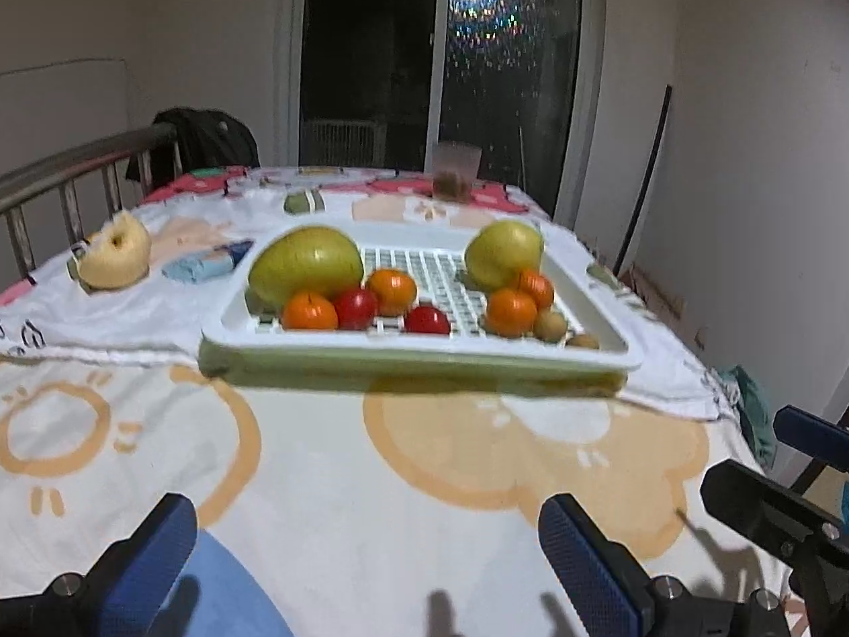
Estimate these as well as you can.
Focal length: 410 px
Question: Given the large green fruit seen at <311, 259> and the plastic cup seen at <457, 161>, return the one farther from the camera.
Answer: Of the large green fruit seen at <311, 259> and the plastic cup seen at <457, 161>, the one sitting further away is the plastic cup.

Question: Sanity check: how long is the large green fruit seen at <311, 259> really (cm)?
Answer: Judging from the image, the large green fruit seen at <311, 259> is about 8.2 cm long.

